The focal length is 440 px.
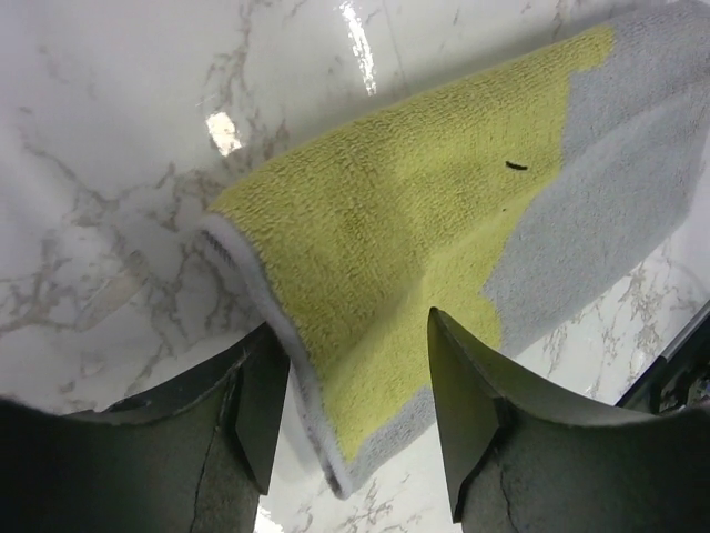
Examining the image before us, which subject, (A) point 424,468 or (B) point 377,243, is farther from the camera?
(A) point 424,468

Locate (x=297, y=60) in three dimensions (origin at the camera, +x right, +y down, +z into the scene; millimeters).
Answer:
(-19, -61, 127)

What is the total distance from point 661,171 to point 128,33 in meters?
0.255

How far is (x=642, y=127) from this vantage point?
203 millimetres

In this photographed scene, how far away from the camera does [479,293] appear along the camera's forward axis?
18.3cm

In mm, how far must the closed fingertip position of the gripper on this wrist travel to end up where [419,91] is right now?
85

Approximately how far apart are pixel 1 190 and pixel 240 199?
0.175 feet

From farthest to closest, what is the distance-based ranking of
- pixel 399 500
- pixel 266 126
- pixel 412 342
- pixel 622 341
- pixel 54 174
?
1. pixel 622 341
2. pixel 399 500
3. pixel 412 342
4. pixel 266 126
5. pixel 54 174

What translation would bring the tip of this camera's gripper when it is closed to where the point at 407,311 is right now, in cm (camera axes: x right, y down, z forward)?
(1.8, -0.3, 0.6)

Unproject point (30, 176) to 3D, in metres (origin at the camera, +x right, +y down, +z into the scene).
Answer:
(-0.078, -0.022, 0.101)

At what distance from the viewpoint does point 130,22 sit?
10.3 centimetres

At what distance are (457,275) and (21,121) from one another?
0.458ft

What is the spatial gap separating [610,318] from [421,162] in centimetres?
23.5

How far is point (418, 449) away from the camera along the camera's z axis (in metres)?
0.222

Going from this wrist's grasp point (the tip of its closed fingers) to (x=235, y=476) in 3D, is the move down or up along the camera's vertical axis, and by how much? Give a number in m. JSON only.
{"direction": "down", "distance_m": 0.023}

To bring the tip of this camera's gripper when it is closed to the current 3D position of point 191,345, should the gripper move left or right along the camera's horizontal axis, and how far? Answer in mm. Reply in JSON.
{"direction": "left", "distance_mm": 52}

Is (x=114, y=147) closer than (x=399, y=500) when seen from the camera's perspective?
Yes

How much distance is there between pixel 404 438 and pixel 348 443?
0.038 metres

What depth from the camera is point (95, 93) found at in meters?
0.103

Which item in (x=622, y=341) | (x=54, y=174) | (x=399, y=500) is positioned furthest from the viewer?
(x=622, y=341)

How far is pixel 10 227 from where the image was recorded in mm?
102

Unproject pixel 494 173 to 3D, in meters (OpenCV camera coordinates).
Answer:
(0.048, -0.034, 0.155)

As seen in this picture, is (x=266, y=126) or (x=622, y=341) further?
(x=622, y=341)

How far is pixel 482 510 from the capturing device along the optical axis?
0.082 m

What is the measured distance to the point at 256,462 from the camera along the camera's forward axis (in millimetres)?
103

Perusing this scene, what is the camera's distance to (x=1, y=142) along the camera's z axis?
0.097 m
